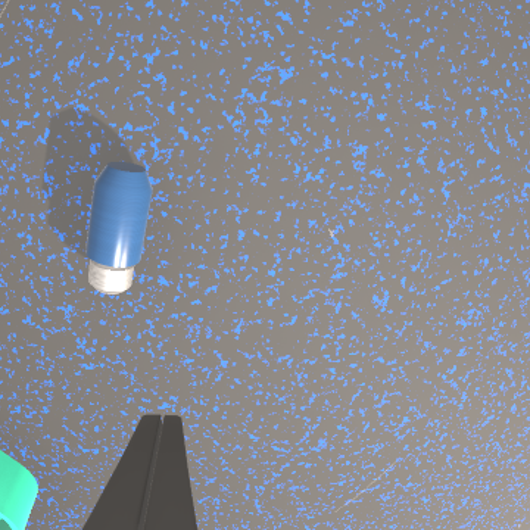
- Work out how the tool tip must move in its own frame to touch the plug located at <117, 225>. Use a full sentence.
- I'd say 28 mm to the left, 11 mm up and 91 mm forward.
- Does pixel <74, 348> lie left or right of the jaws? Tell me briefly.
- The answer is left.
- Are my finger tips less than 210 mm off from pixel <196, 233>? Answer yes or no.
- Yes.
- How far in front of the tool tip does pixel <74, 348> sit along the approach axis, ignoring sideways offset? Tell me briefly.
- 114 mm forward.
